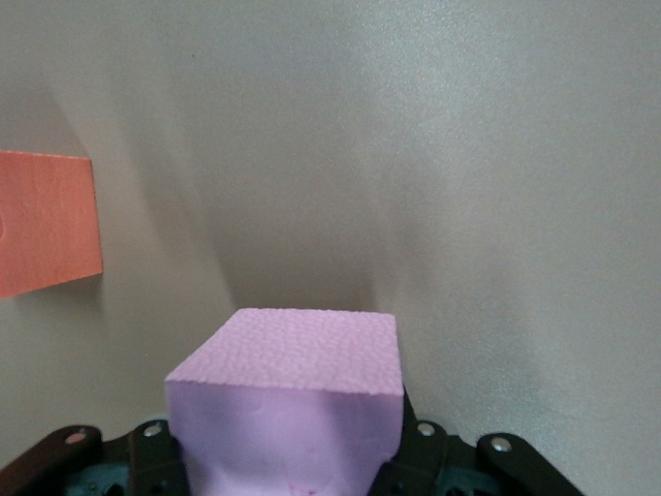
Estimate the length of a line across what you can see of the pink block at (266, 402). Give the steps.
True size ≈ 6.0 cm
Opposite edges: (168, 402), (402, 402)
Apparent size = 402 − 168 = 234 px
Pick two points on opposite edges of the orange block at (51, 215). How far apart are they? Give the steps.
True size ≈ 6.1 cm
Opposite edges: (51, 155), (51, 284)
Apparent size = 284 − 155 = 129 px
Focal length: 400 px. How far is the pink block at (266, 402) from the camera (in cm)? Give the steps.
Depth = focal length × true size ÷ apparent size = 400 × 6.0 ÷ 234 = 10.3 cm
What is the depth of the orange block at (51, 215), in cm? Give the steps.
Depth = focal length × true size ÷ apparent size = 400 × 6.1 ÷ 129 = 18.9 cm
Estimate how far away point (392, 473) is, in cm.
8.9
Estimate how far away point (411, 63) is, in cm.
17.3
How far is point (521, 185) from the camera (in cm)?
17.2
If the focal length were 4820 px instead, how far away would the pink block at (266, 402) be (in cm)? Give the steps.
Depth = focal length × true size ÷ apparent size = 4820 × 6.0 ÷ 234 = 123.6 cm
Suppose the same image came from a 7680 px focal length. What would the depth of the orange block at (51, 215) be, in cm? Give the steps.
Depth = focal length × true size ÷ apparent size = 7680 × 6.1 ÷ 129 = 363.2 cm
